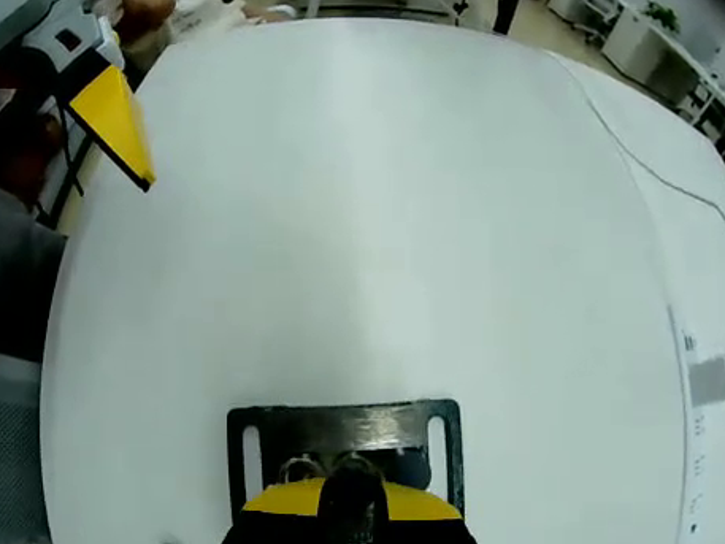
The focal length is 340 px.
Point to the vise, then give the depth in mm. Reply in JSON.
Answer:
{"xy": [345, 429], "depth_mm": 138}

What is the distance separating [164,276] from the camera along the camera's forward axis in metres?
0.210

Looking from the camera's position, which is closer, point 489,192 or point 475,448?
point 475,448

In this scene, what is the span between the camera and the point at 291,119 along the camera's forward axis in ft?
0.916

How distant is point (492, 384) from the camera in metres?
0.193

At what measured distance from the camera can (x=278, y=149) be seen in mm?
262

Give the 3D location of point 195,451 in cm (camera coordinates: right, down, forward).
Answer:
(-10.1, 10.6, 16.4)

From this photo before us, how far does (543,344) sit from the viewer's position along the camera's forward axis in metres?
0.206

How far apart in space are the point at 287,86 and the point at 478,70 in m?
0.226

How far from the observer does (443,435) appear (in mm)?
177

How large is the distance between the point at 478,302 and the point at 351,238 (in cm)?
9.5

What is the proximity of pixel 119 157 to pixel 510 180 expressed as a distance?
0.906ft

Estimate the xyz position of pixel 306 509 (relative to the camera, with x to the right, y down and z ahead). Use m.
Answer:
(-0.014, 0.063, 0.072)

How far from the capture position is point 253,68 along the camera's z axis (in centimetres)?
32.0

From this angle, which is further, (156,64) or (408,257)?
(156,64)

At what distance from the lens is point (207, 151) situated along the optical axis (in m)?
0.261

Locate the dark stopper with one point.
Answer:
[352,494]

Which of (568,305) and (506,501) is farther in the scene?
(568,305)

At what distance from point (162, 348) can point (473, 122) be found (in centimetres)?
32.5
